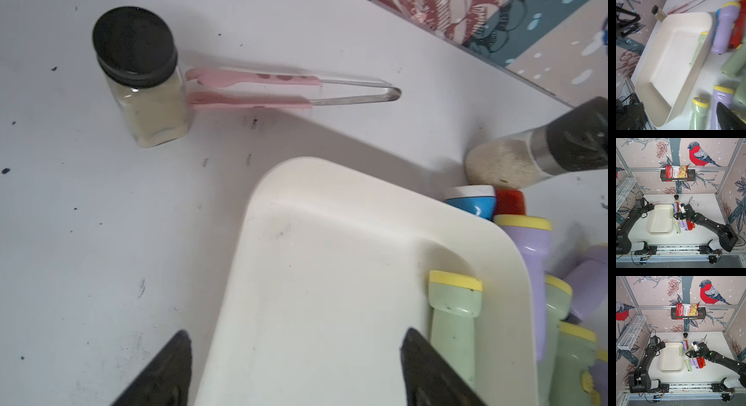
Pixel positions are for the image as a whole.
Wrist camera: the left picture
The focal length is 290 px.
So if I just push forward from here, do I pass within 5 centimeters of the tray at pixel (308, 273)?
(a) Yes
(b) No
b

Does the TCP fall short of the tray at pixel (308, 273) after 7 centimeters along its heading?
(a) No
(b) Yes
b

